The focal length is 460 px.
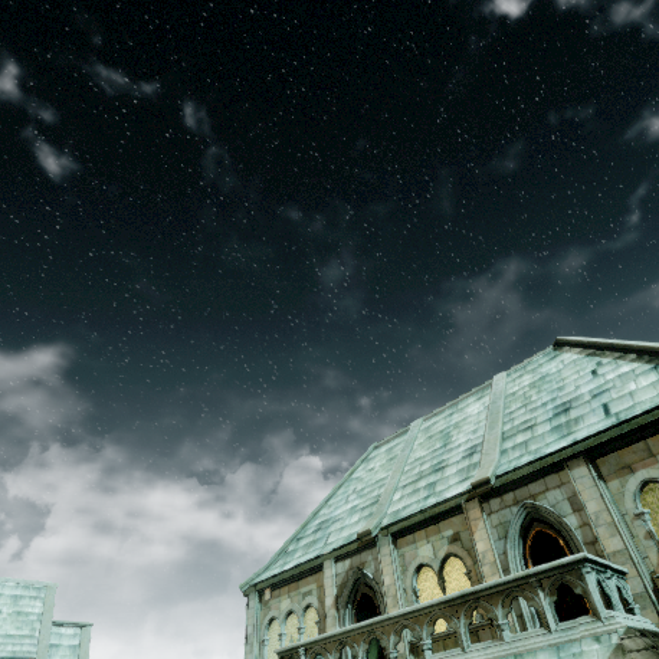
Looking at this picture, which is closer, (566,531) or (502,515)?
(566,531)

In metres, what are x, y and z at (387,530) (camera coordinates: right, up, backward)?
(1.92, -6.54, -14.64)

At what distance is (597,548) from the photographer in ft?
33.5

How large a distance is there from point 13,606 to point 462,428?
117 feet

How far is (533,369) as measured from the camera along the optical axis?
1740 centimetres

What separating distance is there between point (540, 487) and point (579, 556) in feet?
11.4

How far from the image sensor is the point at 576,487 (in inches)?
436

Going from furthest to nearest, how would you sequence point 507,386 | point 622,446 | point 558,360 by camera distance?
point 507,386 → point 558,360 → point 622,446

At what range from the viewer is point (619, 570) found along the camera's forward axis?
929 cm

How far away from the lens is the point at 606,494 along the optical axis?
34.7 feet

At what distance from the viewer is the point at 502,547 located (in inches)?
465

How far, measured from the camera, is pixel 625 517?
10.2 meters

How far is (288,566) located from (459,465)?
7.83 meters

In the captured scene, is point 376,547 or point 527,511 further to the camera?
point 376,547

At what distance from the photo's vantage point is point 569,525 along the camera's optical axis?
10.8m

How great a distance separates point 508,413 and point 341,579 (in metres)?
7.97

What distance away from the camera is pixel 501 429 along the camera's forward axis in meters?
14.9

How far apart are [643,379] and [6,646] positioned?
40.5m

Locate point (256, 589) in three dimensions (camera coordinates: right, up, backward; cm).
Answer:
(-280, -1026, -1798)

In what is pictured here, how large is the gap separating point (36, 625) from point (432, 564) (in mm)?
34269

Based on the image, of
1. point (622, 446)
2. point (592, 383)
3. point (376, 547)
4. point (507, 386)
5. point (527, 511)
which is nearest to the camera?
point (622, 446)

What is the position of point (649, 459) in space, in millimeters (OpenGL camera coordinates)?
(7474, -3078, -10322)

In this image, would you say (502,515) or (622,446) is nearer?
(622,446)
